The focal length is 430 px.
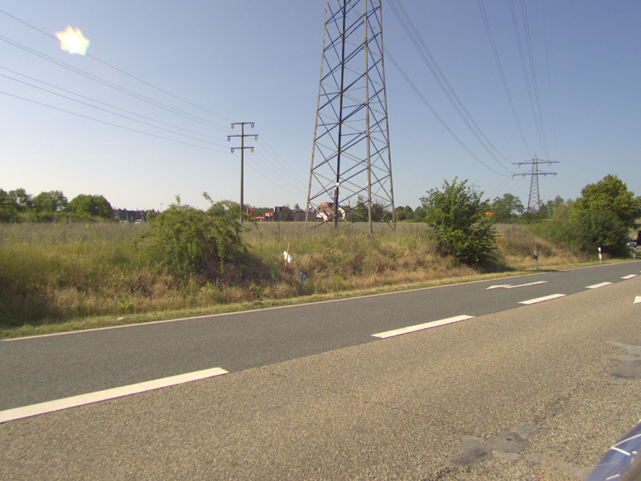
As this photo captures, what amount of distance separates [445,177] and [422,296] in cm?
1289

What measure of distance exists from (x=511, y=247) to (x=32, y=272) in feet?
97.1

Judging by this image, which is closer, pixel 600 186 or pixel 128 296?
pixel 128 296

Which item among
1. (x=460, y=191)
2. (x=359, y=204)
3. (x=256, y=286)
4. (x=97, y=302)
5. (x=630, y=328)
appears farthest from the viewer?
(x=359, y=204)

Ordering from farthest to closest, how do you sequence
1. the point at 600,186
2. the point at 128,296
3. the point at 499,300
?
the point at 600,186 > the point at 499,300 > the point at 128,296

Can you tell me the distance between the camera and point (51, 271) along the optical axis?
9.86 meters

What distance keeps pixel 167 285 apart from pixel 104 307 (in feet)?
7.01

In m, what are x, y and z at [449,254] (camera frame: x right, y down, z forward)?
(6.80, 0.72, 24.10)

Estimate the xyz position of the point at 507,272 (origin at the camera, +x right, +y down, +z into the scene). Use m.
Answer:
(8.86, 1.44, 21.78)

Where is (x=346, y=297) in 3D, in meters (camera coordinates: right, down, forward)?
(0.68, 1.47, 11.79)

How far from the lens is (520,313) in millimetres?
9615

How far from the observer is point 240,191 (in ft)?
226

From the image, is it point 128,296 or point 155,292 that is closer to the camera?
point 128,296

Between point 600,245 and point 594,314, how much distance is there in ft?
122

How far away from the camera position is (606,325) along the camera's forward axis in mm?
8375

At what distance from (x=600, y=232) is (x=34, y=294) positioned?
4524 centimetres

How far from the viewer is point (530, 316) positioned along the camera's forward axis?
30.6ft

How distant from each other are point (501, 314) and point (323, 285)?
6360 millimetres

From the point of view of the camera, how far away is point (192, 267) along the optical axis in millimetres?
12267

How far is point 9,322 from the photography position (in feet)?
25.8

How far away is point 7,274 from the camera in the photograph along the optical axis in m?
9.13

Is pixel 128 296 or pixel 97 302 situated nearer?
pixel 97 302

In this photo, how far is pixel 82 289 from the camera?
9877 mm
